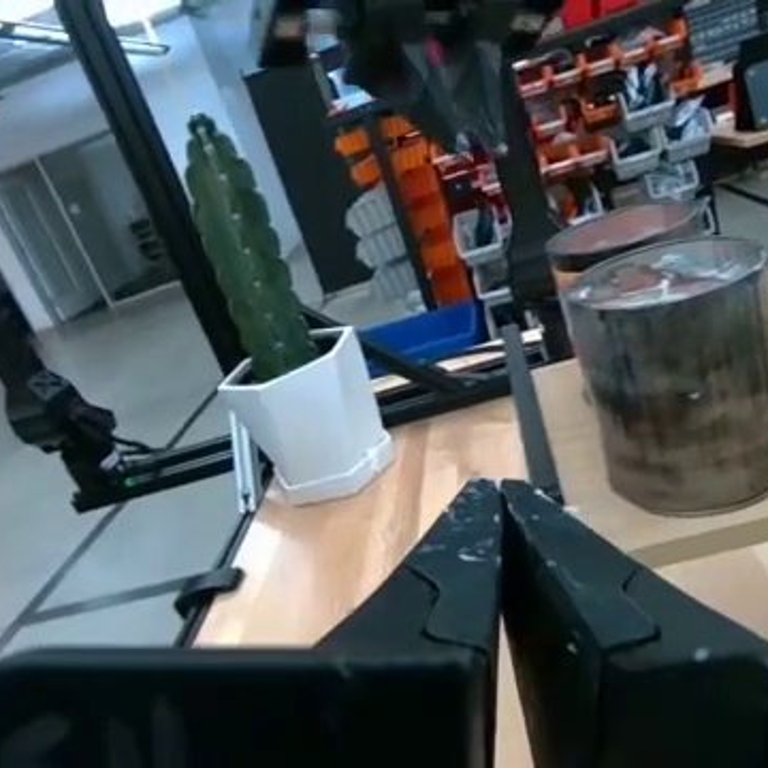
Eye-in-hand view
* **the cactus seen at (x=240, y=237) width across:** 0.06 metres
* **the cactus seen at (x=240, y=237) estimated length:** 0.24 metres
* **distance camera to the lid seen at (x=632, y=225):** 0.36 metres
